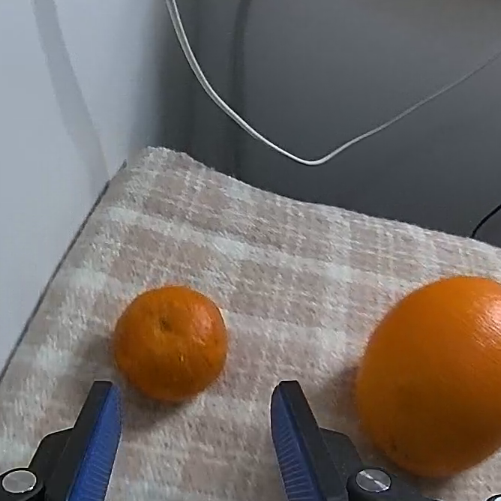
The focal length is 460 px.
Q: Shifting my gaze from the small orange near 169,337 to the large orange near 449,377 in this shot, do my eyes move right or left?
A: right
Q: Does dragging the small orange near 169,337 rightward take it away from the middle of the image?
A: no
